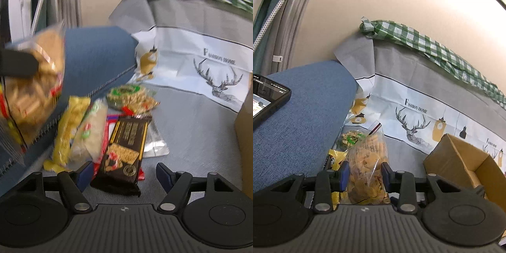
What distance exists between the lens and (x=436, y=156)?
0.42 m

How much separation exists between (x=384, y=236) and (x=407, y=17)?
2.913 feet

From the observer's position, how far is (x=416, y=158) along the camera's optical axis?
0.47 metres

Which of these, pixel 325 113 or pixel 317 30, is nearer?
pixel 325 113

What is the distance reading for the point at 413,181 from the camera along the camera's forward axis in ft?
0.29

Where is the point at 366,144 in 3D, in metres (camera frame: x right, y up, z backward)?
(-0.014, -0.019, -0.152)

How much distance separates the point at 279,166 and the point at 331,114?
5.86 inches

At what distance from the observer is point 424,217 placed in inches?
1.95

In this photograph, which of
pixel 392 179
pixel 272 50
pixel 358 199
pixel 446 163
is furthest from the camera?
pixel 272 50

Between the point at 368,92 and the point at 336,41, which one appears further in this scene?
the point at 336,41

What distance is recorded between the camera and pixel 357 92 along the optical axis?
499mm

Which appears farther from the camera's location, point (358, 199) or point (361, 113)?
point (361, 113)

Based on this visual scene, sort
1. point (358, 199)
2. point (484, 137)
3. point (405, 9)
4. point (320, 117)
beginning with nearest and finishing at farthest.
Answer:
point (358, 199)
point (320, 117)
point (405, 9)
point (484, 137)

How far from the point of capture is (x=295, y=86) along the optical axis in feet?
0.62

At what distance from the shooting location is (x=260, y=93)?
0.391 feet

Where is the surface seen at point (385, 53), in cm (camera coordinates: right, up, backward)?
(3.1, 31.1, -56.3)

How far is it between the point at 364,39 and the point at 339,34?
27.6 cm

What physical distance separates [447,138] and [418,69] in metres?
0.36

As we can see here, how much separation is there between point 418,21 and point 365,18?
13.41 inches

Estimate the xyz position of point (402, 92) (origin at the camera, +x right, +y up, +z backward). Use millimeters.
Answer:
(102, 151, -618)

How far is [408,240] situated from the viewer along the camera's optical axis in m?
0.04

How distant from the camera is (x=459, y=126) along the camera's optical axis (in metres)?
0.69

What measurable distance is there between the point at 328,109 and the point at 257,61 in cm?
55.7
